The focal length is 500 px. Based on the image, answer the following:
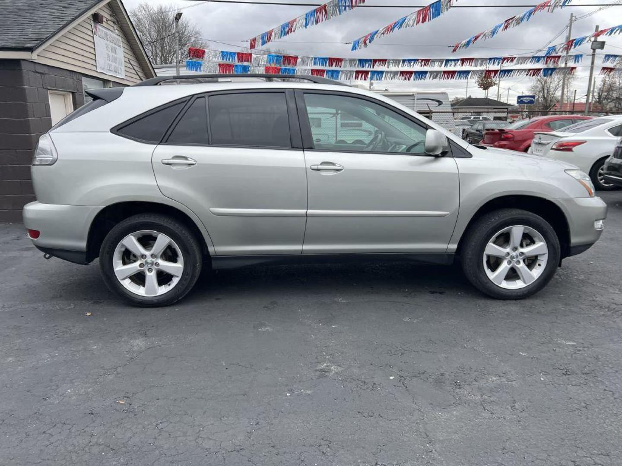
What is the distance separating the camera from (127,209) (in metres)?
4.09

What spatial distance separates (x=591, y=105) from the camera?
41.6m

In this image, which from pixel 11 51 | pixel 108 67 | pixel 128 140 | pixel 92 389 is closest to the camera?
pixel 92 389

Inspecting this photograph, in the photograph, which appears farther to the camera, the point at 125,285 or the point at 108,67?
the point at 108,67

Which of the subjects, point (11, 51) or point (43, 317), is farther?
point (11, 51)

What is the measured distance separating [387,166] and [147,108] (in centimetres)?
197

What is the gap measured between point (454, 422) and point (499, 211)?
7.00 feet

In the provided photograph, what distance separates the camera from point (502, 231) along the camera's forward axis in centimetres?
412

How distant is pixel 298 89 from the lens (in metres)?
4.12

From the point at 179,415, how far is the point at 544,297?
3276 mm

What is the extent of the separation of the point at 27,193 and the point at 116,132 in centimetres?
488

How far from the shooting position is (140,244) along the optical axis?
4.00 meters

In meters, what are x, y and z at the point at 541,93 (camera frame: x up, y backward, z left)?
(16.93, -60.44, -28.00)

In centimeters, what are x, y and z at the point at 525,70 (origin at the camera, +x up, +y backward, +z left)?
(581, -1778, -765)

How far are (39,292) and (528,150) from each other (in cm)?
1088

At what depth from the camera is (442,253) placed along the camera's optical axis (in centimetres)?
421

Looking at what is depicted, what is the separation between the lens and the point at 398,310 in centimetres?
405

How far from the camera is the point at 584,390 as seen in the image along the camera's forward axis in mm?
2867

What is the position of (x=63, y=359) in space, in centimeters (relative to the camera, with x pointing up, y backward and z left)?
(-83, -328, 163)

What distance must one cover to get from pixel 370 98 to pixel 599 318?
253 centimetres

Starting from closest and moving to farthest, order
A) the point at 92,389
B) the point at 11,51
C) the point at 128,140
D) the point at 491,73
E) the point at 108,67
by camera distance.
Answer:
the point at 92,389 → the point at 128,140 → the point at 11,51 → the point at 108,67 → the point at 491,73

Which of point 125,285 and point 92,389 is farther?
point 125,285

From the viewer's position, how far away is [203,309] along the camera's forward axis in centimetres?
409
